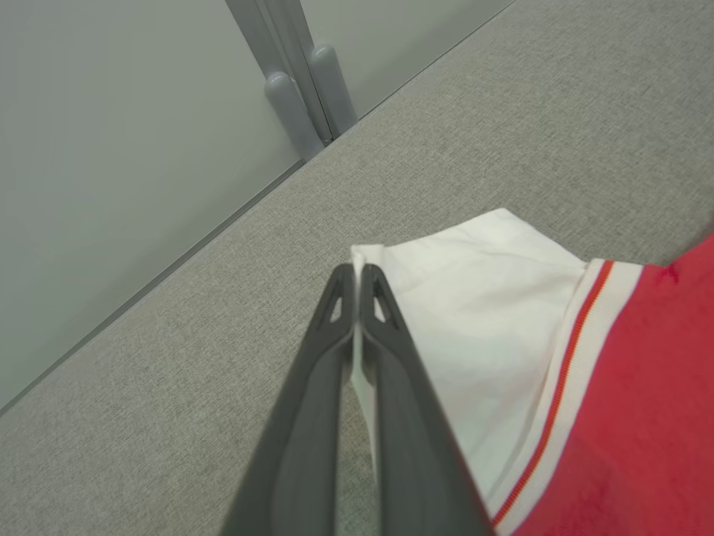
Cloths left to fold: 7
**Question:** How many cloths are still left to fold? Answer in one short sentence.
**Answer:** There are 7 cloths left to fold.

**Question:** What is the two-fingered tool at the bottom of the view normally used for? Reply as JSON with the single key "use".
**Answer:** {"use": "gripping and picking up objects"}

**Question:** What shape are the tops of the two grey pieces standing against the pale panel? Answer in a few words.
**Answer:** Rounded, like domes

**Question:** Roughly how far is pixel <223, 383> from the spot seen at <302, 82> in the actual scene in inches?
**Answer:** About 16.4 inches.

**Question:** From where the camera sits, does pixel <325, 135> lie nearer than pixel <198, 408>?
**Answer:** No.

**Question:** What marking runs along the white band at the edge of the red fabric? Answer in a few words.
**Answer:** A thin red stripe

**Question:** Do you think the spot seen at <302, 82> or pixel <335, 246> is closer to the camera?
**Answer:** Pixel <335, 246>.

